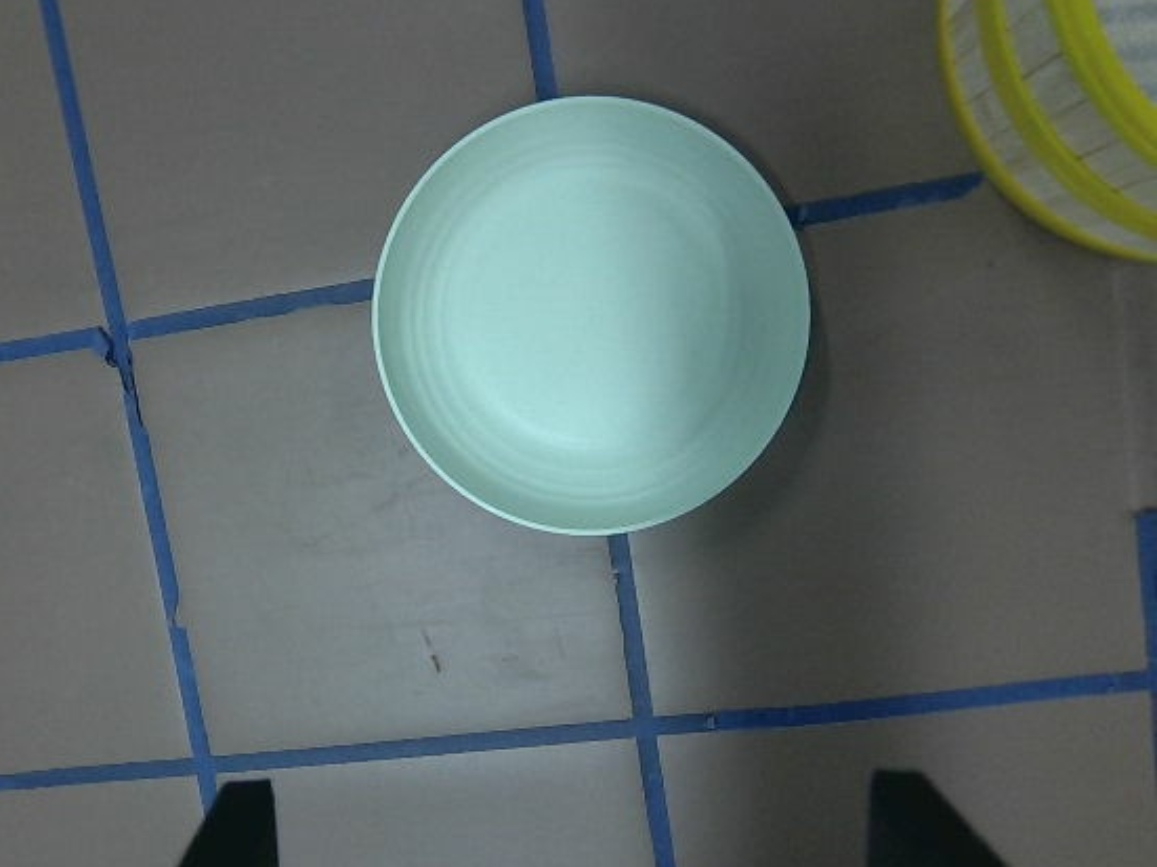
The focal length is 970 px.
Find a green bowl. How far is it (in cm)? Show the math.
Location: (595, 313)
Opposite edges: (377, 348), (805, 282)
Span in the image = √((805 - 377)² + (348 - 282)²) = 433 px
Real span ≈ 19.8 cm
Distance = focal length × real span / span in the image = 970 × 19.8 / 433 = 44.4 cm
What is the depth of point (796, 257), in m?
0.430
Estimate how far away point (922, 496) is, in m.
0.460
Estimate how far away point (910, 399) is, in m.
0.456
